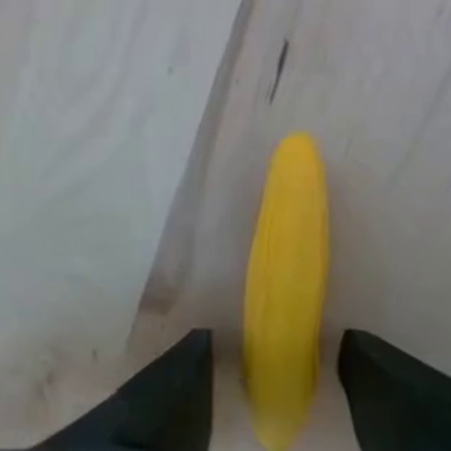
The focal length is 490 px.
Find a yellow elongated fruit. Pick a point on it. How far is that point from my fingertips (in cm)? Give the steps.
Where the fingertips would meet: at (280, 355), depth ≈ 11.0 cm
Yellow elongated fruit: at (287, 251), depth ≈ 9.6 cm
Forward = object depth − fingertip depth = 9.6 − 11.0 = -1.4 cm
Right of the fingertips ≈ 0.0 cm
Down from the fingertips ≈ -2.3 cm
Distance = √(forward² + right² + down²) = √((-1.4)² + 0.0² + (-2.3)²) = 2.7 cm
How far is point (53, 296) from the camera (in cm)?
11.1
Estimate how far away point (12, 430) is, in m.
0.115
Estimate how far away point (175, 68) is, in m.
0.104
